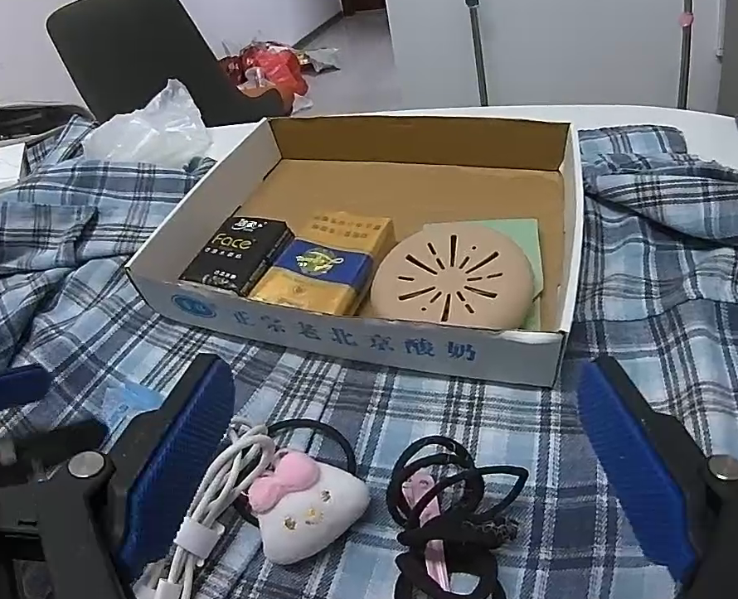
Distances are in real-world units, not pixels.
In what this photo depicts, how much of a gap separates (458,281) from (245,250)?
130 mm

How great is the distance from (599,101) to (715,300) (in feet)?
4.107

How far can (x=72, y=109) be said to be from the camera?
1.733 ft

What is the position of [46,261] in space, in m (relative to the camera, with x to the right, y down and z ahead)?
(-0.252, -0.020, 0.339)

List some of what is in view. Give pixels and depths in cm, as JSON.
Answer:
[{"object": "pink bow", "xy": [313, 504], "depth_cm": 17.9}]

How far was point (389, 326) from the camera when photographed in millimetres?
220

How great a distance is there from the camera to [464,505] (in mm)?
183

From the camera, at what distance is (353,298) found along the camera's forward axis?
0.267m

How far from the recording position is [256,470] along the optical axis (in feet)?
0.647

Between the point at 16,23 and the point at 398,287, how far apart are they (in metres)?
1.912

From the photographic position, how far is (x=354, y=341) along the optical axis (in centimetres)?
23.8

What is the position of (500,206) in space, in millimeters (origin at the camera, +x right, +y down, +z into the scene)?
(85, -59, 318)

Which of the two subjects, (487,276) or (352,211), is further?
(352,211)

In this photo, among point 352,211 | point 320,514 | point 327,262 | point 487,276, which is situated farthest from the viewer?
point 352,211

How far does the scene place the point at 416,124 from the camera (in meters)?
0.346

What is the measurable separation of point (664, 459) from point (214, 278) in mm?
256

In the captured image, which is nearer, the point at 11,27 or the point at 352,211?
the point at 352,211

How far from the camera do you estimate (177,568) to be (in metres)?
0.176
